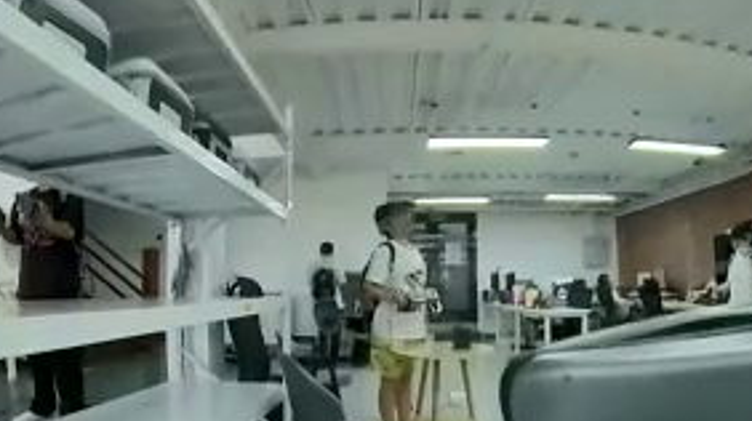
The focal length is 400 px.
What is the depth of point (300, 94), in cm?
360.3
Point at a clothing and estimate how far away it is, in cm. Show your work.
Pixel: (398, 265)
Opposite edges: (394, 241), (394, 342)
Apparent size = 342 − 241 = 101 px
Physical size ≈ 64.2 cm
Depth = focal length × physical size / apparent size = 400 × 64.2 / 101 = 254.3 cm
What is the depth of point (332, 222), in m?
5.401
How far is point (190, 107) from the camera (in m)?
1.106
